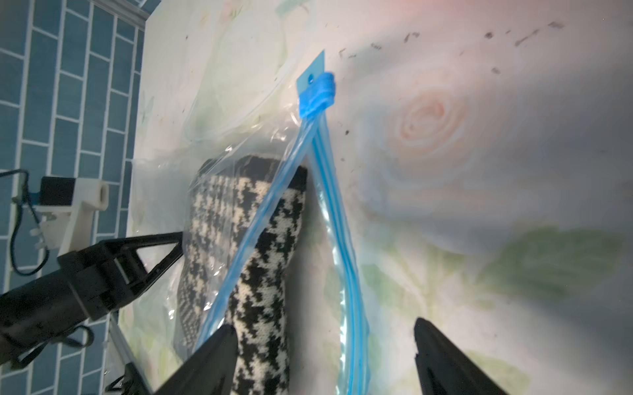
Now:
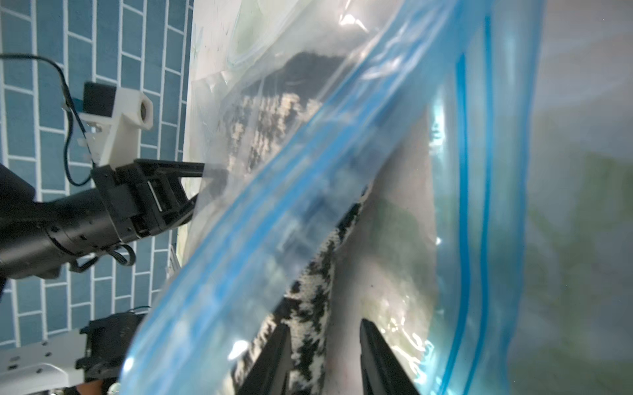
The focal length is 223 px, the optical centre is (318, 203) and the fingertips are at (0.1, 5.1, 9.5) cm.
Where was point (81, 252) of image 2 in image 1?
[34, 342]
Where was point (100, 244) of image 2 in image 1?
[57, 329]
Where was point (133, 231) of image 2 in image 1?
[102, 307]
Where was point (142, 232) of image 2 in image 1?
[109, 307]
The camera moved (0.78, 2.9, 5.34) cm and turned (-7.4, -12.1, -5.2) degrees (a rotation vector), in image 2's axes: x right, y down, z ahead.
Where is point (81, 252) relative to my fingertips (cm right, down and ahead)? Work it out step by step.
In image 1: (34, 342)
Lens distortion: small
Without the rotation = (34, 342) rotated by (7.4, 12.1, 5.2) degrees = (136, 265)
Parallax in x = 136 - 81 = 55 px
Pixels from centre = 136 - 318 = -182 px
Depth = (focal length * move right - pixels from centre * move ahead) / parallax = (223 * 0.78 - (-182) * 5.34) / 55 = (173.94 - (-971.88)) / 55 = 1145.82 / 55 = 20.8 cm
Right of the camera: about -22.2 cm
Down from the camera: about 4.3 cm
From the fingertips = (right, down, depth) - fingertips = (-22.2, 4.3, 20.8) - (0.1, 5.1, 9.5) = (-22.3, -0.8, 11.3) cm
Would the fingertips close on that exact spot? no
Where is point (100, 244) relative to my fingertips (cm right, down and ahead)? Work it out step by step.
In image 1: (57, 329)
Lens distortion: small
Without the rotation = (57, 329) rotated by (7.4, 12.1, 5.2) degrees = (150, 258)
Parallax in x = 150 - 100 = 50 px
Pixels from centre = 150 - 318 = -168 px
Depth = (focal length * move right - pixels from centre * move ahead) / parallax = (223 * 0.78 - (-168) * 5.34) / 50 = (173.94 - (-897.12)) / 50 = 1071.06 / 50 = 21.4 cm
Right of the camera: about -21.0 cm
Down from the camera: about 3.7 cm
From the fingertips = (right, down, depth) - fingertips = (-21.0, 3.7, 21.4) - (0.1, 5.1, 9.5) = (-21.1, -1.4, 11.9) cm
Would the fingertips close on that exact spot? no
